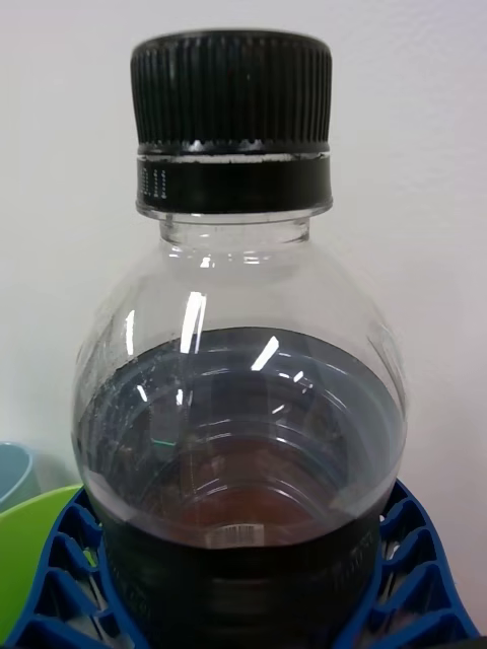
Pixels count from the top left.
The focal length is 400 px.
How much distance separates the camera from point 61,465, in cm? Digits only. 42.4
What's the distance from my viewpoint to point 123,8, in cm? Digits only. 24.8
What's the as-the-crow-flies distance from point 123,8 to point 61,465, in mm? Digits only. 409
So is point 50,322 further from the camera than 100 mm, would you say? Yes.
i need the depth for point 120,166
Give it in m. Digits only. 0.287
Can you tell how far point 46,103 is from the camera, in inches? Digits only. 11.4
